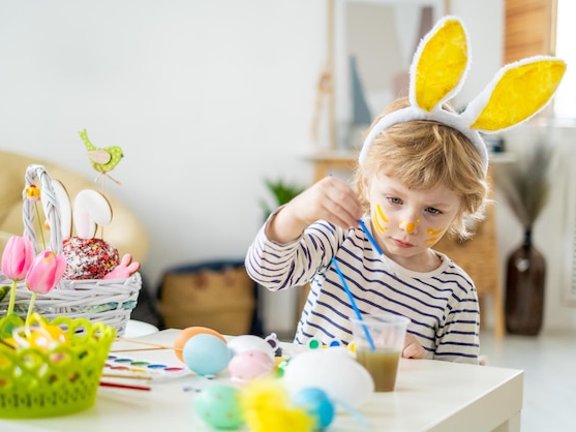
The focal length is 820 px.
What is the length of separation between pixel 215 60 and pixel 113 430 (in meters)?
3.38

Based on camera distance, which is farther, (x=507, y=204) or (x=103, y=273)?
(x=507, y=204)

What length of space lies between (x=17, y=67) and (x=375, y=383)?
126 inches

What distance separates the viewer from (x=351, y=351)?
1.04m

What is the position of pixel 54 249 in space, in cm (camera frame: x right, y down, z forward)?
(-35, 5, 122)

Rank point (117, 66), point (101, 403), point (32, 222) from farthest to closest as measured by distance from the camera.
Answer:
point (117, 66)
point (32, 222)
point (101, 403)

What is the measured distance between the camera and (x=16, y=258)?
105 cm

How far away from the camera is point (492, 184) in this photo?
4.31 meters

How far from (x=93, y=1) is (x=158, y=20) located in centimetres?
31

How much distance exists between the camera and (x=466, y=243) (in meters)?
4.18

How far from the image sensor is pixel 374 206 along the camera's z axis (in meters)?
1.41

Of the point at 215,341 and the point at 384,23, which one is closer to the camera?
the point at 215,341

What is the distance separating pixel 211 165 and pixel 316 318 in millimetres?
2618

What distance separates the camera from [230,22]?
401 centimetres

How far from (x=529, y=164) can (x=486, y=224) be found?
1.30ft

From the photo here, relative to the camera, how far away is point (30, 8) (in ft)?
12.2

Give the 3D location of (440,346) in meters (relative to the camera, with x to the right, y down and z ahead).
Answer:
(0.26, 0.23, 1.43)

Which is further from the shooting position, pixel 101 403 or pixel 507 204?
pixel 507 204

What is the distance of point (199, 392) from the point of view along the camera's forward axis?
36.3 inches

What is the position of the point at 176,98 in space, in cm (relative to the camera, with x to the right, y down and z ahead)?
(-54, -57, 397)

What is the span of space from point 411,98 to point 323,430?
0.71 m

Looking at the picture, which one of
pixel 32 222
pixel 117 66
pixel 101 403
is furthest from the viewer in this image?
pixel 117 66

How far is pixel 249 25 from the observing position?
4039 mm
